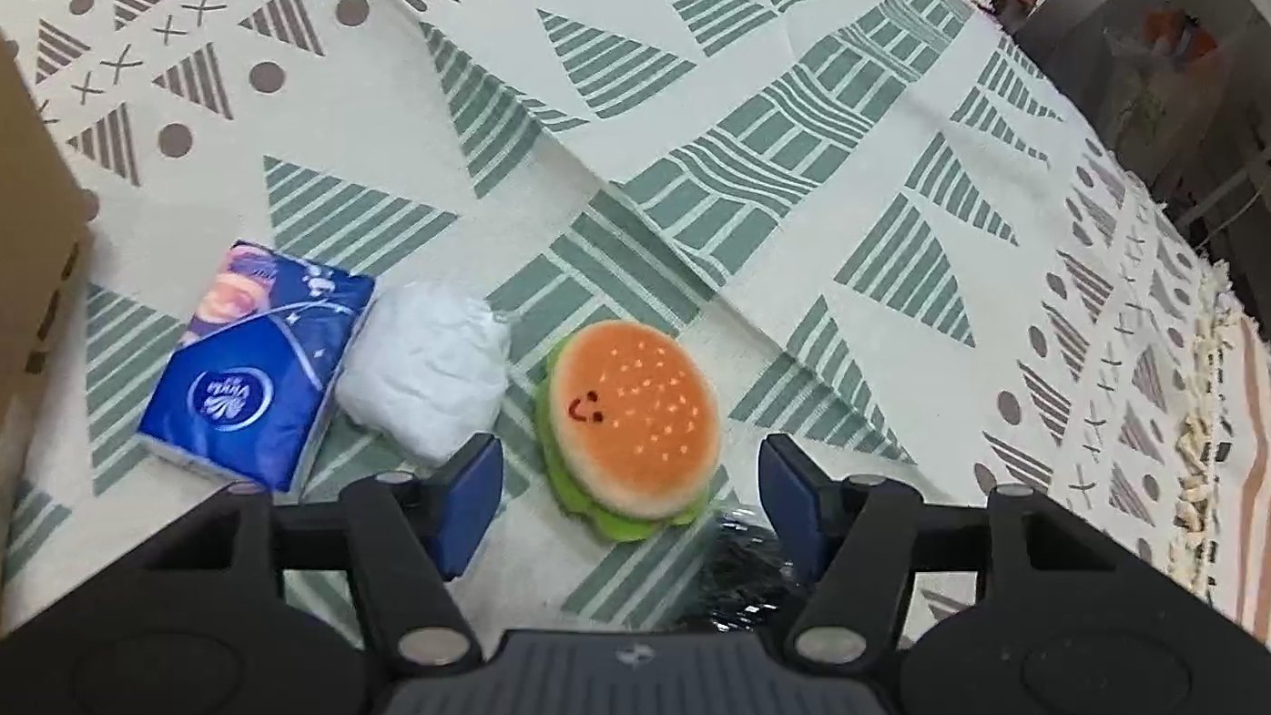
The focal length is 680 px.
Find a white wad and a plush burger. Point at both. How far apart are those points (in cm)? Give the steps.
White wad: pixel (424, 373), depth: about 16.9 cm
Plush burger: pixel (632, 427), depth: about 17.7 cm
Offset across the image: about 5.6 cm
Depth offset = 17.7 - 16.9 = 0.8 cm
Straight-line distance = sqrt(offset across the image^2 + depth offset^2) = sqrt(5.6^2 + 0.8^2) = 5.7 cm
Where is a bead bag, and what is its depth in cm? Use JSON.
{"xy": [742, 575], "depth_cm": 18.9}
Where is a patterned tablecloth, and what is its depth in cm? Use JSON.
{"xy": [686, 59], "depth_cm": 31.4}
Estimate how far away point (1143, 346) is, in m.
0.33
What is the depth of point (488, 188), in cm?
23.9
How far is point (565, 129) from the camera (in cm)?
25.7
